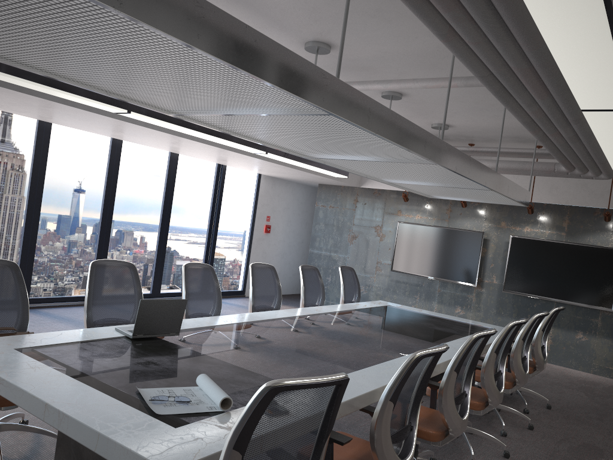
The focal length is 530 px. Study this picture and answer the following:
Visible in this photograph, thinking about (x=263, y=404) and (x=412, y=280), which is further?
(x=412, y=280)

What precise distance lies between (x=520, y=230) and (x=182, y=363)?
23.5 feet

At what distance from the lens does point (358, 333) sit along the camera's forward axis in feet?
15.9

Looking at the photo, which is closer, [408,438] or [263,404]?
[263,404]

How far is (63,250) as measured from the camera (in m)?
7.68

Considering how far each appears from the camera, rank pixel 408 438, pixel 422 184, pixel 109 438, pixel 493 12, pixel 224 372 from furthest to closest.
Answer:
pixel 422 184
pixel 224 372
pixel 408 438
pixel 493 12
pixel 109 438

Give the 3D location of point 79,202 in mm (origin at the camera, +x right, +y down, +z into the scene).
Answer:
(-3327, -400, 7794)

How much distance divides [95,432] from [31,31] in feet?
5.43

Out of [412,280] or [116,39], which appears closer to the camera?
[116,39]

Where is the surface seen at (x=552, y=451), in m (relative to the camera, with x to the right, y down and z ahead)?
(2.16, 1.94, 4.65)

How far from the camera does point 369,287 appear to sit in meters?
10.3

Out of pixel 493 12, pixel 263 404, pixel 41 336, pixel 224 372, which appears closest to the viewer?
pixel 263 404

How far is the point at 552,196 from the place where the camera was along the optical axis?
339 inches

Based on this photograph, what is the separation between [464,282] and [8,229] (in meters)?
7.06

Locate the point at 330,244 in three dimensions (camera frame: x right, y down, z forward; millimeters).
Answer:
(486, 289, 10907)

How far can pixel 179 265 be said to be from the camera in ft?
31.3

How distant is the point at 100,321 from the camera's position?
4.19 m

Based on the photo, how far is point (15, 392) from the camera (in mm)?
2478

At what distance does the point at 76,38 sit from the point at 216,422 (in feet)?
5.74

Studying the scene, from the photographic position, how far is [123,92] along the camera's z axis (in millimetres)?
3198

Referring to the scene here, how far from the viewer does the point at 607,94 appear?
240cm

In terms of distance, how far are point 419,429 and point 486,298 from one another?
240 inches

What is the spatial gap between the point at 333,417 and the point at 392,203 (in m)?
8.37
